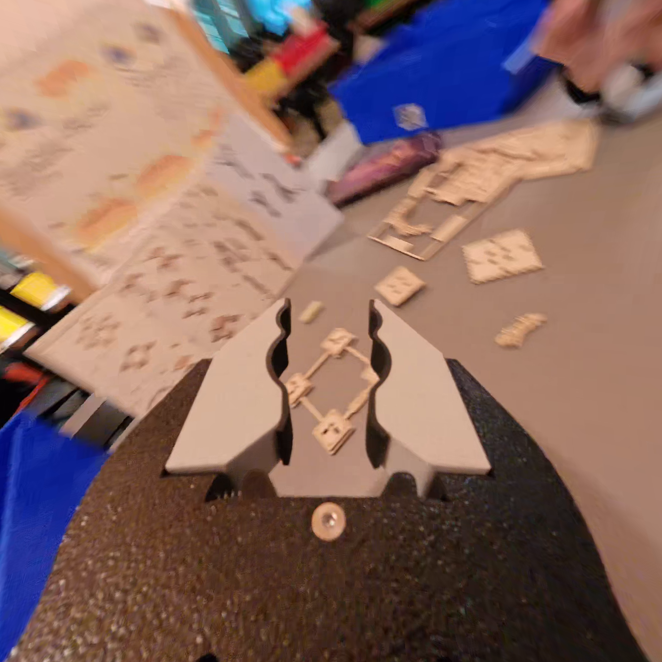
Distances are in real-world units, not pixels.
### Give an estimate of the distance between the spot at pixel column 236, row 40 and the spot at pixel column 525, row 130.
257.0 centimetres.

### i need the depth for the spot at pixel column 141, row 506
5.6 centimetres.

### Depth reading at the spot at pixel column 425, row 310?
24.1 centimetres.

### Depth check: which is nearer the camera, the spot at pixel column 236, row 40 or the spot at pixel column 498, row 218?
The spot at pixel column 498, row 218.

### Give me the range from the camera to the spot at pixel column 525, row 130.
31.8 centimetres.

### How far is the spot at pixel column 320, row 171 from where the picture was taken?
56.8 centimetres.

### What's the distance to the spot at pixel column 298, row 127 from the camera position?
434.3 centimetres.

